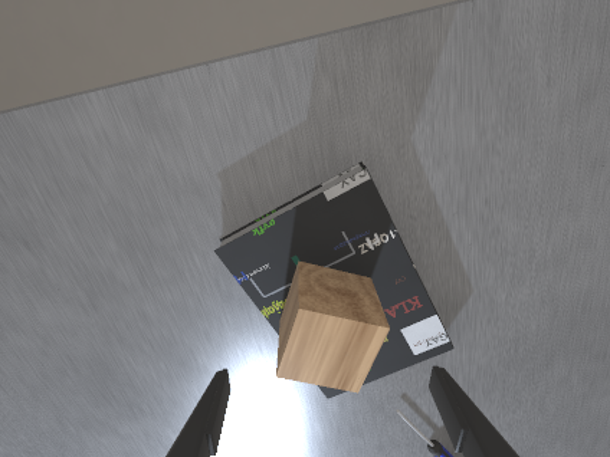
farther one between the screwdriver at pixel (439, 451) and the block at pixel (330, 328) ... The screwdriver.
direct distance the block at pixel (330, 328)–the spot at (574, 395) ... 31.8 cm.
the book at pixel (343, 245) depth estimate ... 24.5 cm.
